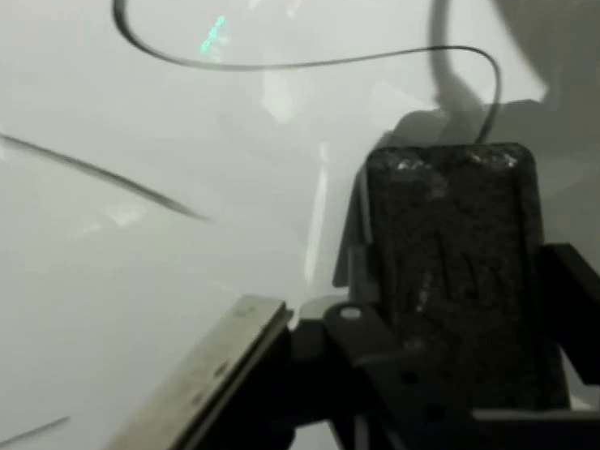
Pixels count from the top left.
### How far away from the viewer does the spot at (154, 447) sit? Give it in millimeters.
The estimated depth of the spot at (154, 447) from the camera is 88 mm.

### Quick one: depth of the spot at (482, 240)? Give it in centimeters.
The distance from the camera to the spot at (482, 240) is 15.4 cm.

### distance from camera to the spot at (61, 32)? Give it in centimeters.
From the viewpoint of this photo, the spot at (61, 32) is 20.8 cm away.

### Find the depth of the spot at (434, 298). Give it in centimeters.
The distance from the camera to the spot at (434, 298) is 15.0 cm.

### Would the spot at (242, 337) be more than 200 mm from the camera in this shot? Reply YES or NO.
NO

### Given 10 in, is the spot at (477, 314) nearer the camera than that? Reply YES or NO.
YES

